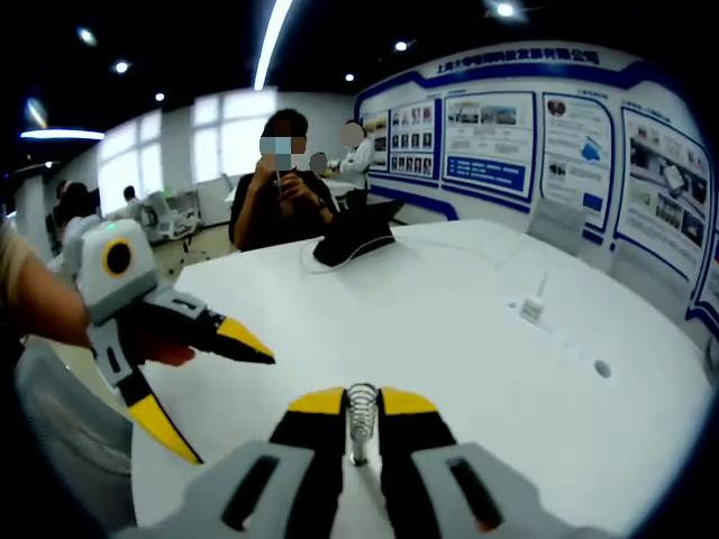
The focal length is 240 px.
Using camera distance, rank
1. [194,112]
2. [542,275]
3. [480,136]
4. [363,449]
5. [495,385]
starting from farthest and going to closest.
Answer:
[194,112], [480,136], [542,275], [495,385], [363,449]

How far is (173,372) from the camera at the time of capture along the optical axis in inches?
8.44

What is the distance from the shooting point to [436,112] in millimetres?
2251

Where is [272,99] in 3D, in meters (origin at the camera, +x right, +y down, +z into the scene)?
(-1.689, -3.323, 3.216)

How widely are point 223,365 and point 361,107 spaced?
190.41 inches

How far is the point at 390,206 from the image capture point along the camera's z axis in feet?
1.763

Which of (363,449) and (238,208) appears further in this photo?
(238,208)

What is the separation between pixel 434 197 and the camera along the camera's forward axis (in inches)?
109.56

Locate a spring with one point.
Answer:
(360,411)

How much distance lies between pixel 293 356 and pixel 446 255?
43.9cm

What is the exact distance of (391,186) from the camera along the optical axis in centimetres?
355.3

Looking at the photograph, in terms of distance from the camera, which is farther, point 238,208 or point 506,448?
point 238,208

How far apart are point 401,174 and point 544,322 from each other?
10.942ft

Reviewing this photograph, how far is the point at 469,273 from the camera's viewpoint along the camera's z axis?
47.2cm

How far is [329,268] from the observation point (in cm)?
48.7

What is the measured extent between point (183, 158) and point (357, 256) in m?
4.546

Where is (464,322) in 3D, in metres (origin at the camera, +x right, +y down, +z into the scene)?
(0.151, 0.067, 0.326)

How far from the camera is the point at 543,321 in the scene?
0.314 metres
